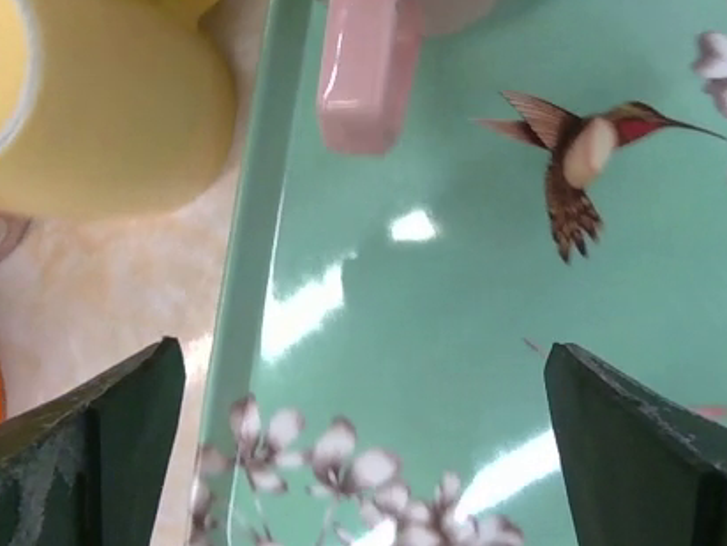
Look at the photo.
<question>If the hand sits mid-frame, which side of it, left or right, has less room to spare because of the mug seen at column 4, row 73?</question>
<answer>left</answer>
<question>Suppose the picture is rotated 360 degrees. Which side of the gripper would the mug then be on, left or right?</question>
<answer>left</answer>
